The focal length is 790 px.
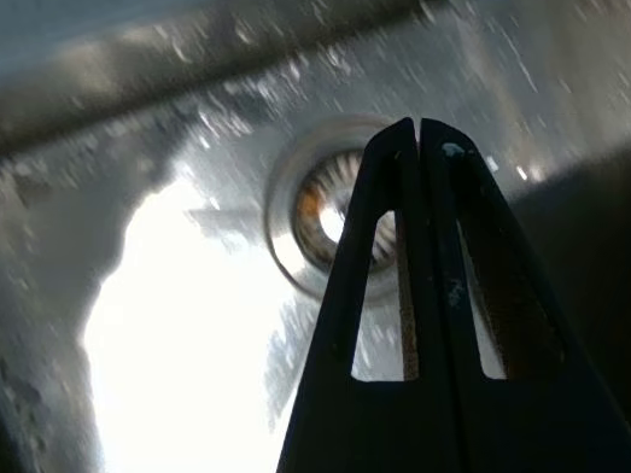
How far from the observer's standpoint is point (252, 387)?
1.635 ft

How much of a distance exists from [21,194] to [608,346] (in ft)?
1.26

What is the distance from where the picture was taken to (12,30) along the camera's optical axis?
10.64 inches

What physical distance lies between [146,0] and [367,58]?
0.759 ft

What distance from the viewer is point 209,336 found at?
19.28 inches

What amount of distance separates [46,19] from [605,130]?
373mm

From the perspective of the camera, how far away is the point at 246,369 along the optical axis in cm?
49.6

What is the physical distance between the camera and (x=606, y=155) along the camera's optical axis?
51.1 cm

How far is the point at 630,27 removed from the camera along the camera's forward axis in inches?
19.72

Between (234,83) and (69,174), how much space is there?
110mm

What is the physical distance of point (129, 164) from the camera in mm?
470

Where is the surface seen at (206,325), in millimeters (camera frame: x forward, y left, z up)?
(488, 64, -53)

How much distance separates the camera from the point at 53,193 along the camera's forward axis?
469mm

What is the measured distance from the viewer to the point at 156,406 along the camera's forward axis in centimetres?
49.1

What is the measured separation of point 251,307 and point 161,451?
103 millimetres

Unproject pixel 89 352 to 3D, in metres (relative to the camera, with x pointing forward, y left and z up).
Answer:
(0.482, 0.133, -0.068)

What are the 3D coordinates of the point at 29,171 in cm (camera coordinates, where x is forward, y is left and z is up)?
(46.6, 16.5, 3.8)

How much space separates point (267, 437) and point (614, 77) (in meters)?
0.32
